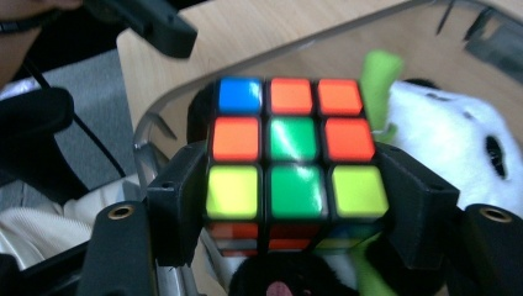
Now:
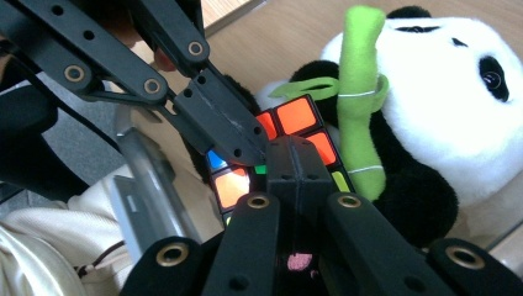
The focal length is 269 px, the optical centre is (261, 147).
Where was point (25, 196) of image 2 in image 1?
[20, 186]
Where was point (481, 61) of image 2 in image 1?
[488, 138]
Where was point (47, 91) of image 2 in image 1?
[63, 95]
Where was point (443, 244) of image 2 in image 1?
on the gripper
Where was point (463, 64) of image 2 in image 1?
[470, 140]
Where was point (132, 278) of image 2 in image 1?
on the gripper
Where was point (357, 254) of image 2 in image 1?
on the gripper
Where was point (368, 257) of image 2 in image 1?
on the gripper
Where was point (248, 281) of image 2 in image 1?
on the gripper
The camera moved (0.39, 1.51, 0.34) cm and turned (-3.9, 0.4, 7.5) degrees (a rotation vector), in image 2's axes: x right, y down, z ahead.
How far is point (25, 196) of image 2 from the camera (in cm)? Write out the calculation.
Match in image 1: (20, 186)
Lens distortion: small
Without the rotation = (20, 186) rotated by (3.9, -0.4, -7.5) degrees = (25, 199)
Shift in y = 199 - 196 = 3 px, too small to triangulate
Depth by eye ~ 115.7 cm
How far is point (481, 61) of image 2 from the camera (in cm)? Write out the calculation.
Match in image 1: (488, 138)
Lens distortion: small
Without the rotation = (488, 138) rotated by (3.9, -0.4, -7.5) degrees = (482, 90)
Shift in y = 90 - 61 = 29 px
Pixels from centre = 90 - 147 = -57 px
Depth = (focal length * move down - pixels from centre * move ahead) / shift = (269 * 1.51 - (-57) * 0.34) / 29 = (406.19 - (-19.38)) / 29 = 425.57 / 29 = 14.7 cm
